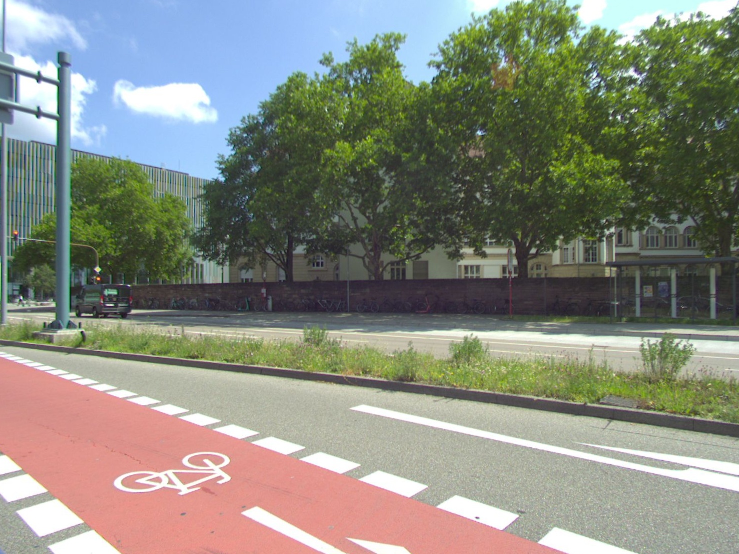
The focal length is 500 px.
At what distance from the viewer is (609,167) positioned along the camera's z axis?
22.4 meters

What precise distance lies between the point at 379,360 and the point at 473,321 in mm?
17822

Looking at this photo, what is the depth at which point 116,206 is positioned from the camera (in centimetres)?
5499

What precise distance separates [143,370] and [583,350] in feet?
36.5

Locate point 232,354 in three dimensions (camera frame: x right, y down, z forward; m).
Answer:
(-2.68, 1.47, 9.76)

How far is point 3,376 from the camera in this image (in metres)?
8.45

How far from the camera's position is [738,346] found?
47.7 ft

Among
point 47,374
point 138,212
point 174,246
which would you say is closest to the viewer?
point 47,374

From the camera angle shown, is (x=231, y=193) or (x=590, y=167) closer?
(x=590, y=167)

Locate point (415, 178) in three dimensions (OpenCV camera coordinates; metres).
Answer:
(2.46, -5.06, 26.62)

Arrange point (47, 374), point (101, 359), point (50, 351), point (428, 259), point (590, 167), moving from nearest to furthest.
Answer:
1. point (47, 374)
2. point (101, 359)
3. point (50, 351)
4. point (590, 167)
5. point (428, 259)

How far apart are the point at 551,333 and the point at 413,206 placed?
34.3ft

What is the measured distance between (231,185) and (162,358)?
2759 centimetres

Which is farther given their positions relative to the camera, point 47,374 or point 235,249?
point 235,249

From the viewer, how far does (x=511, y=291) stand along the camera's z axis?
2592 centimetres

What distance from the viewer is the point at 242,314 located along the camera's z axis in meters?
38.6

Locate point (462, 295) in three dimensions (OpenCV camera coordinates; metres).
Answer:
(5.92, 1.12, 31.77)

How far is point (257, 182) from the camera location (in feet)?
114

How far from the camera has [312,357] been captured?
808cm

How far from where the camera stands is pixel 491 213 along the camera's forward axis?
86.3 feet

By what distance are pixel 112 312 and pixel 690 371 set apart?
3338 cm

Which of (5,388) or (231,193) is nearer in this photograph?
(5,388)

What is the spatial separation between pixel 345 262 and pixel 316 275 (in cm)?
1459
